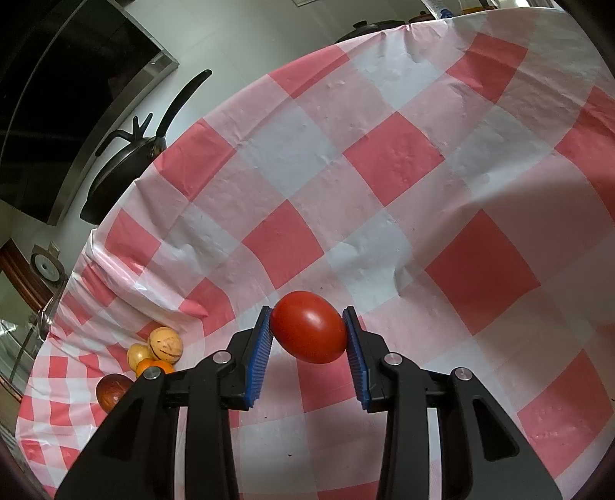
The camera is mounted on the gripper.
1. Tell me: point (x=108, y=249) or point (x=107, y=210), which is nearer the camera? Return JSON.
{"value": "point (x=108, y=249)"}
2. How far does the camera sit from point (x=145, y=366), in millimeters? Return JSON.
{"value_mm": 210}
3. Estimate how far from the lens point (x=320, y=124) is. In millimeters, please. Return JSON.
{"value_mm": 159}
4. Report the depth value at point (x=178, y=116). In millimeters, please. Return JSON.
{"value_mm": 592}
5. At what distance from the camera does point (x=411, y=159) appear, in millimeters? Return JSON.
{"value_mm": 144}
6. Range to point (x=215, y=102), in millimeters? Return JSON.
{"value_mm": 608}
